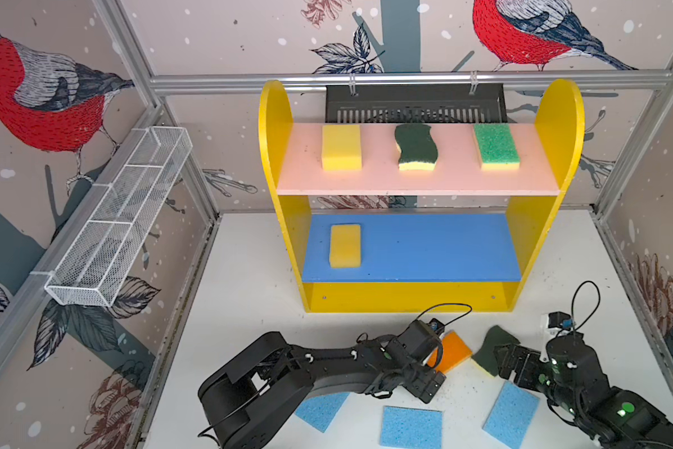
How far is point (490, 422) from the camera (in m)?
0.832
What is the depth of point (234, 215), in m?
1.256
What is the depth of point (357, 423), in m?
0.840
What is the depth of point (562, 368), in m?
0.612
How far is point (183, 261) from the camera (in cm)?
114.2
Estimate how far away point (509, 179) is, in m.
0.726
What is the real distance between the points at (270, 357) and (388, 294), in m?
0.557
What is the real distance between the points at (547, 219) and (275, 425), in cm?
57.2
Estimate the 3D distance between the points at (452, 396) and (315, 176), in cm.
54.1
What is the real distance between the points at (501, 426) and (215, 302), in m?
0.728
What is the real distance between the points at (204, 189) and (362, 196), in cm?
46.7
